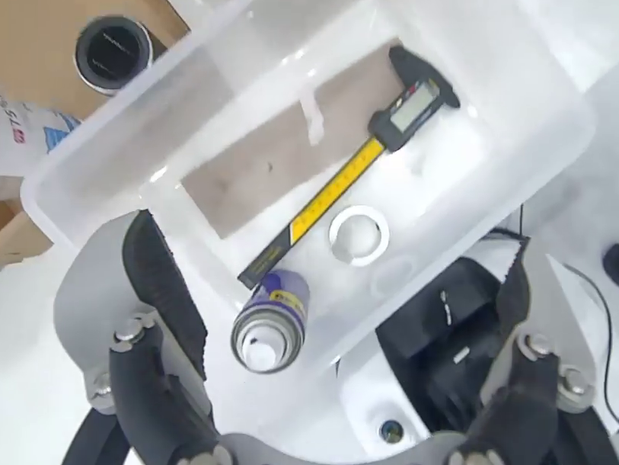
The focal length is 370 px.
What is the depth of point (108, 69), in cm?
23.1
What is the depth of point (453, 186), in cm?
31.4
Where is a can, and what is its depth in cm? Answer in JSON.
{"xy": [269, 328], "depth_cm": 20.9}
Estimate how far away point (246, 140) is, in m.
0.296
